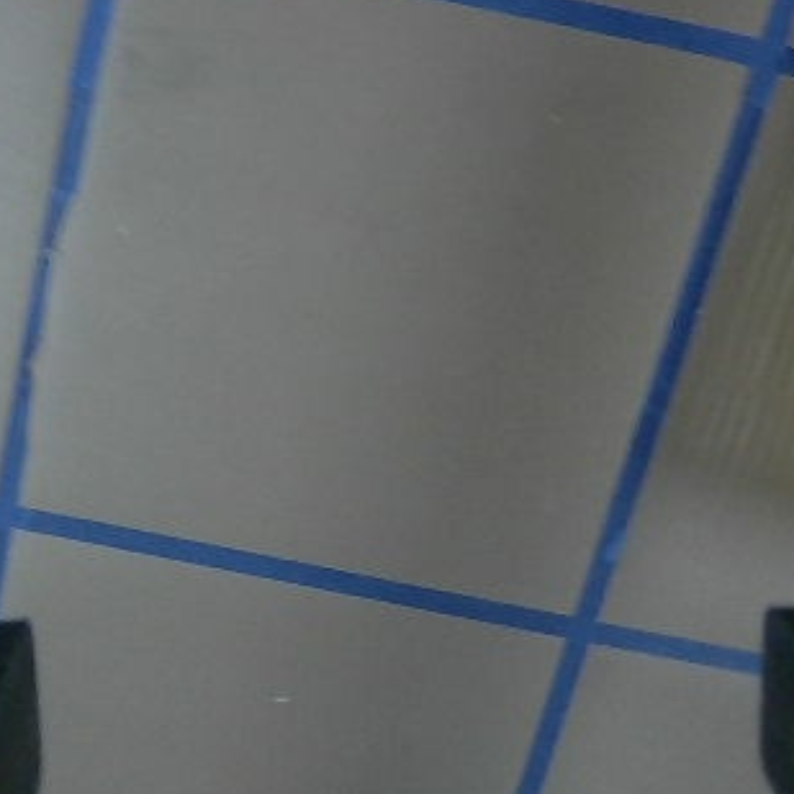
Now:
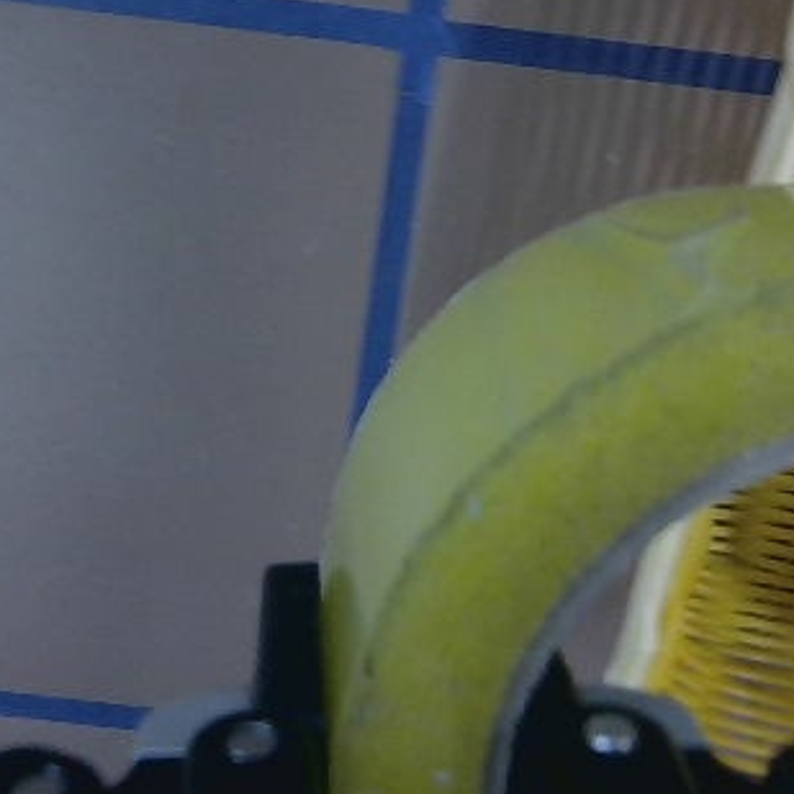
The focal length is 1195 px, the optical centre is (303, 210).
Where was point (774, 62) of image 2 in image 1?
out of view
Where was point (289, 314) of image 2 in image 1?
[628, 268]
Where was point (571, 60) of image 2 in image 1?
out of view
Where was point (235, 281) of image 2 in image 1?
[591, 238]
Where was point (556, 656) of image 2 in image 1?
on the gripper
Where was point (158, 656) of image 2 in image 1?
[472, 548]
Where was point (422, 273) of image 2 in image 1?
[737, 243]
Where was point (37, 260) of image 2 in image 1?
[439, 208]
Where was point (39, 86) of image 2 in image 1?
[468, 71]
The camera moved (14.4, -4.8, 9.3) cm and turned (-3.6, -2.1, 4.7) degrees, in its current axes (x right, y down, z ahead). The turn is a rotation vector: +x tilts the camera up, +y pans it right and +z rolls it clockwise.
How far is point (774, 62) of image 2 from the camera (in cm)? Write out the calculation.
Same point in image 1: out of view, so can't triangulate
Depth ≈ 33.0 cm
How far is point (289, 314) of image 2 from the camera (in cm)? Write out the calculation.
Same point in image 1: (628, 268)
Lens distortion: small
Without the rotation = (628, 268) rotated by (3.6, 2.1, -4.7) degrees = (676, 164)
Shift in x = 676 - 289 = 387 px
Pixels from centre = 676 - 303 = 373 px
Depth = (focal length · move right - pixels from centre · move ahead) / shift = (1195 · 14.4 - 373 · 9.3) / 387 = (17208 - 3468.9) / 387 = 13739.1 / 387 = 35.5 cm
